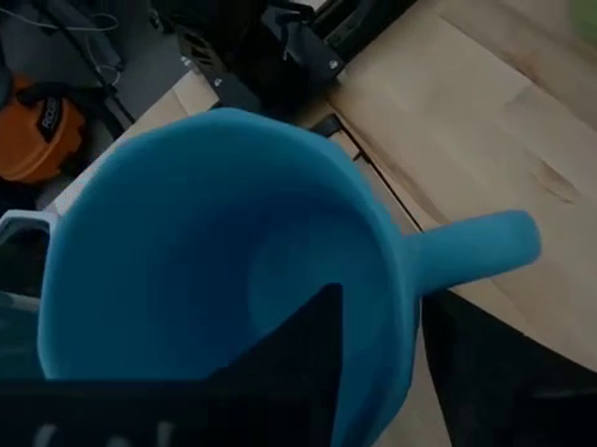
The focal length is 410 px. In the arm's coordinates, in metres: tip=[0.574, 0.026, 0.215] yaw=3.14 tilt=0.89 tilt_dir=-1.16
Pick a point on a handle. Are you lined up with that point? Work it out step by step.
Handle: at (477, 245)
Where the gripper would land, going straight down: (507, 378)
Gap right in the image: about 0.026 m (measured parallel to the ground, though from here the point appears left of the landing spot)
Gap up in the image: about 0.009 m
Image right, in the arm's axes = (cos(yaw), sin(yaw)) = (cos(3.14), sin(3.14)) = (-1.000, 0.002)
Image up, in the arm's axes = (-sin(yaw), cos(yaw)) = (-0.002, -1.000)
Move = gap right * image right + gap up * image up = 0.026 * (-1.000, 0.002) + 0.009 * (-0.002, -1.000) = (-0.026, -0.009) m
Goal = tip + move = (0.574, 0.026) + (-0.026, -0.009) = (0.548, 0.017) m
Distance to move = sqrt((-0.026)^2 + (-0.009)^2) = 0.028 m
Lined up (within 0.02 m)? 0.028 >= 0.02, so no
